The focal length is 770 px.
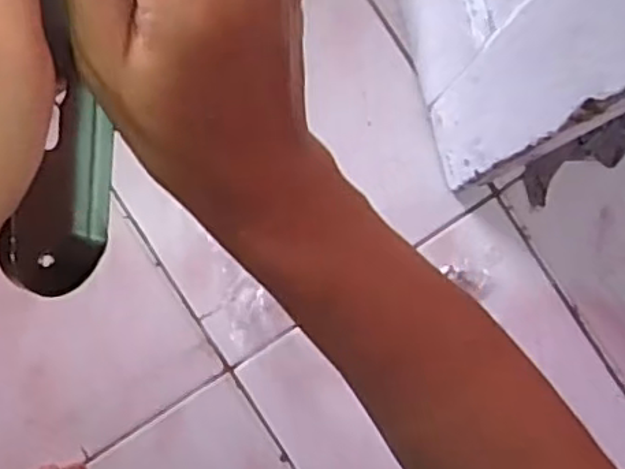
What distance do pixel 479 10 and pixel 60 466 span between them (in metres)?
0.514

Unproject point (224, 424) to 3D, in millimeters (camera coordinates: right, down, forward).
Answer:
(-82, 177, 697)

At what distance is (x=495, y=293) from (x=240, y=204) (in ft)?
1.610

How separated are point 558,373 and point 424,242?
17.5 centimetres

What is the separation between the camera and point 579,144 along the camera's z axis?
75.3 centimetres

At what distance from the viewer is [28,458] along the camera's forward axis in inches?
26.13

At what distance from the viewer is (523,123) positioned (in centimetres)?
55.6

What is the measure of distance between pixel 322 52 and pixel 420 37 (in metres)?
0.091

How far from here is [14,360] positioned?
0.672m

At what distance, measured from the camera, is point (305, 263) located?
0.305 m

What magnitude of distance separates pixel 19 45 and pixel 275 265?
0.126 m

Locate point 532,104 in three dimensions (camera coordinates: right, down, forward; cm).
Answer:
(14.5, -8.4, 53.3)

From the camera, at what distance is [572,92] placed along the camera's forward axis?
480 mm

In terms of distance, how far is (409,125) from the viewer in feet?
2.481

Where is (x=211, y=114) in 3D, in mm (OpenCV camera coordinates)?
(-34, -39, 256)

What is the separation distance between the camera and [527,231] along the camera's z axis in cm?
74.8

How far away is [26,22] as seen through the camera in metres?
0.232

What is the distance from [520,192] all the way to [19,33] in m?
0.591
